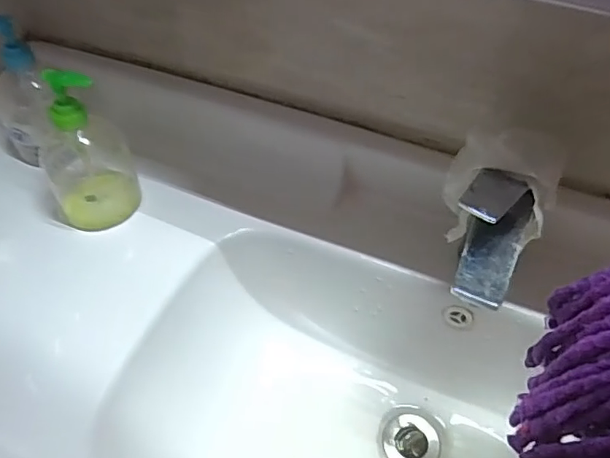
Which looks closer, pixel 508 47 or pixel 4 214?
pixel 508 47

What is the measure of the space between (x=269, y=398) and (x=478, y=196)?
0.294 meters

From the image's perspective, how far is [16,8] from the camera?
0.615 metres

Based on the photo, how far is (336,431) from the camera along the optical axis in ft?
1.778

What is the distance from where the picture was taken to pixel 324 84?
22.19 inches

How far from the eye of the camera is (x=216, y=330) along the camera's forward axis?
53.7cm

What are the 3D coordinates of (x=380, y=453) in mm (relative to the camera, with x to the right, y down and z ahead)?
(78, 231, 545)

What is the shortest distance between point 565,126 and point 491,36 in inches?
4.37

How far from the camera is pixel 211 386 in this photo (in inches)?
20.04

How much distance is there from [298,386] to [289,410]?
1.09 inches

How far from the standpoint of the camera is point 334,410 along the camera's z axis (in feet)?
1.818

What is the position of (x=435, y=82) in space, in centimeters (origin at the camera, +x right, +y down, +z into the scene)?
(12.4, -14.0, 50.5)

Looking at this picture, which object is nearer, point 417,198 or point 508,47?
point 508,47

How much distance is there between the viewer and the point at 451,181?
17.28 inches

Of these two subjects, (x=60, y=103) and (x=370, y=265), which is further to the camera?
(x=370, y=265)

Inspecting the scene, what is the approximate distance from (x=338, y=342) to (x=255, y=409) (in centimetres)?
12.4

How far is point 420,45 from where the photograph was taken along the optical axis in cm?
49.5

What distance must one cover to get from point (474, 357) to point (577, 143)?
0.764 feet

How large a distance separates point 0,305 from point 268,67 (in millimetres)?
370

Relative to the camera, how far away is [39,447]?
1.398ft

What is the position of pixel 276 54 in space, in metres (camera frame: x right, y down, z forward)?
(-0.032, -0.193, 0.583)
